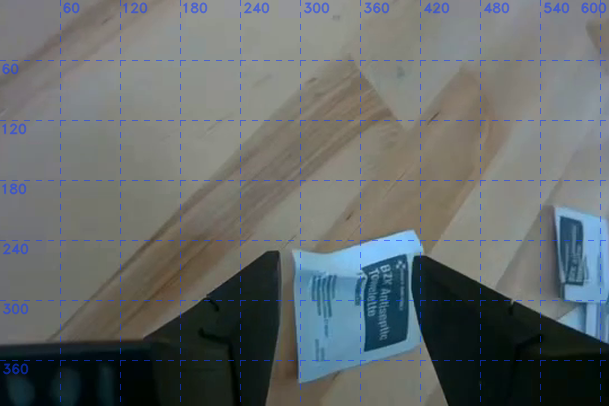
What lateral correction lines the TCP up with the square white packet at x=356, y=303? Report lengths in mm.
right by 5
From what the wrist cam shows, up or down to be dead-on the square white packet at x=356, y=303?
down
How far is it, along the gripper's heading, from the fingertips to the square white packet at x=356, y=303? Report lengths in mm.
22
